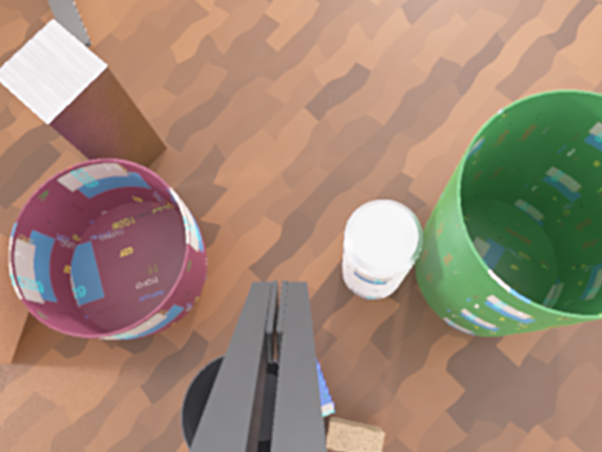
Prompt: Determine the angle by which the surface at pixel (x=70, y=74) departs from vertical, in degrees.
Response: 90

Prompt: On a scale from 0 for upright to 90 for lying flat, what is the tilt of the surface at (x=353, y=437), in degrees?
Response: 90

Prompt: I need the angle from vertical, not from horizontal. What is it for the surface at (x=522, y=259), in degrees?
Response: 90

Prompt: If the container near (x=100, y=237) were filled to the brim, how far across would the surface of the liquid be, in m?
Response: 0.14

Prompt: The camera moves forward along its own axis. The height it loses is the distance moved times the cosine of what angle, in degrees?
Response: 15

